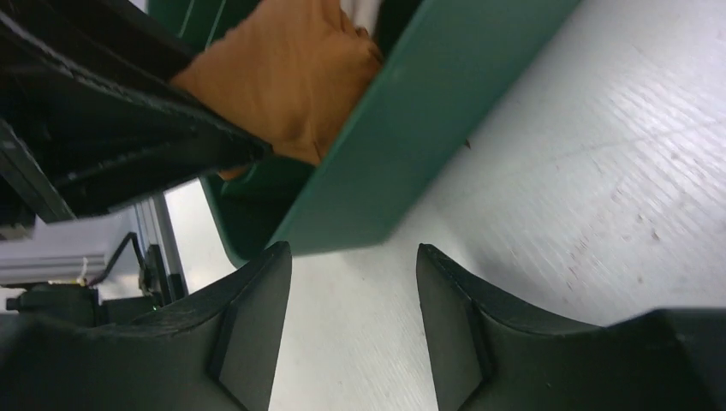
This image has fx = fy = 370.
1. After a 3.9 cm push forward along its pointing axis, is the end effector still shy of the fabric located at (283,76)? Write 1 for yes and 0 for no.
0
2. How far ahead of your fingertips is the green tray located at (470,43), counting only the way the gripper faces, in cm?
Approximately 4.1 cm.
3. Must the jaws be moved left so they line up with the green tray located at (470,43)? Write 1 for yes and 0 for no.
0
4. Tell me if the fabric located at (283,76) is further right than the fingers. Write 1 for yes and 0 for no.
0
